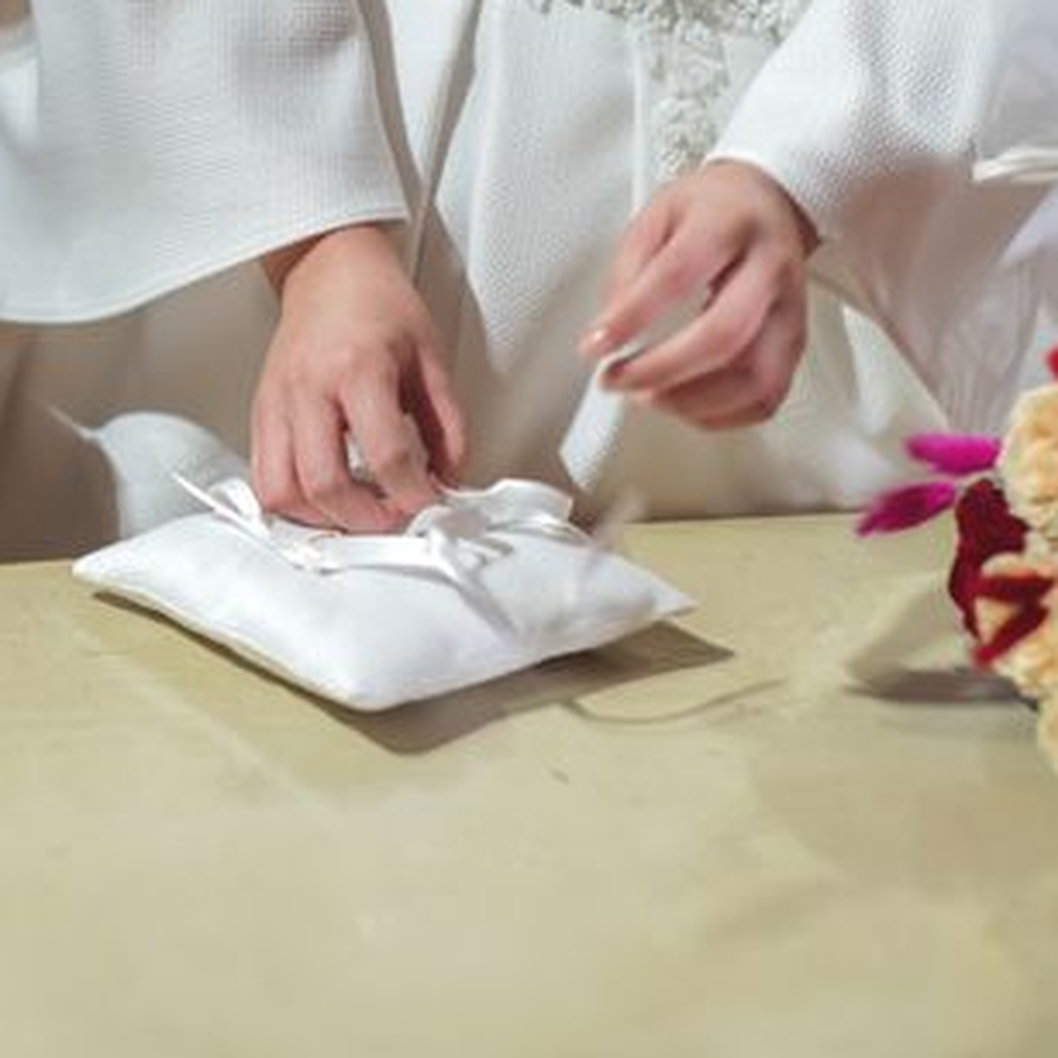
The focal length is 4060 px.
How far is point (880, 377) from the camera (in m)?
1.698
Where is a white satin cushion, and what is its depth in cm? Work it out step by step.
Position in the image: (391, 591)
Opposite edges: (74, 570), (687, 604)
Size in pixels = sqrt((687 - 74)^2 + (604 - 570)^2) = 614 px
Real size: about 22.6 cm
Distance = focal length * real size / size in pixels = 4060 * 22.6 / 614 = 149.4 cm
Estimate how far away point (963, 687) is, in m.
1.494
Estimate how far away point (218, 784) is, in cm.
140.2
